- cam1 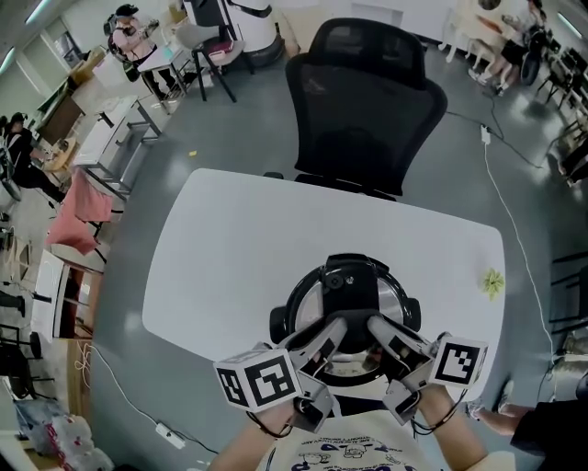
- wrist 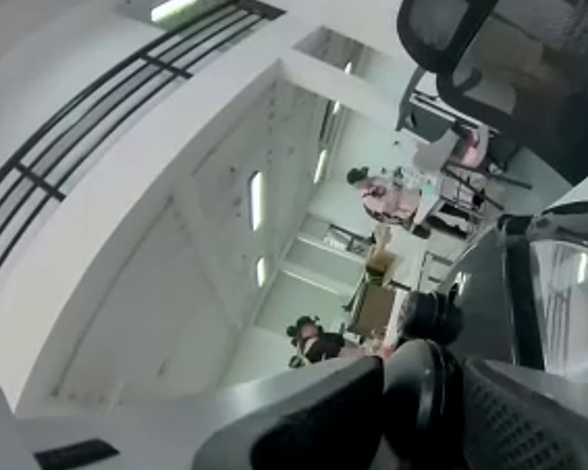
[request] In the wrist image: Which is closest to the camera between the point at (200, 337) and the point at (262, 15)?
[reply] point at (262, 15)
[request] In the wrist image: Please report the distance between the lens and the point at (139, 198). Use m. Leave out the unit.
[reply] 2.38
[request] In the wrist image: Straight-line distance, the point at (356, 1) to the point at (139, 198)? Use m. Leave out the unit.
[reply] 2.96
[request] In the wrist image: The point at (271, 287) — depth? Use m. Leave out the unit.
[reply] 6.69
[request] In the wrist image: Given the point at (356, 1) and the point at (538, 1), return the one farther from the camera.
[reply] point at (356, 1)
